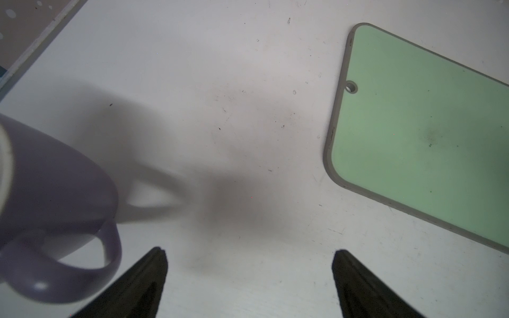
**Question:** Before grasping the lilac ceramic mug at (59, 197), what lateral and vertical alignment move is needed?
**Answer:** Getting the TCP in line with the lilac ceramic mug at (59, 197) takes 10.1 cm to the left and 2.9 cm up.

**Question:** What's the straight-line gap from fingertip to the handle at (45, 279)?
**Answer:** The distance from the fingertips to the handle at (45, 279) is 8.4 cm.

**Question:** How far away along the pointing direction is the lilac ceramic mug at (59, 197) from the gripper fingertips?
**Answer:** Along the tool axis, the lilac ceramic mug at (59, 197) sits beyond the tool tip by 1.1 cm.

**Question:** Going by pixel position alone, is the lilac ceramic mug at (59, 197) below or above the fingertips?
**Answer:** In the image, the lilac ceramic mug at (59, 197) is above the fingertips.

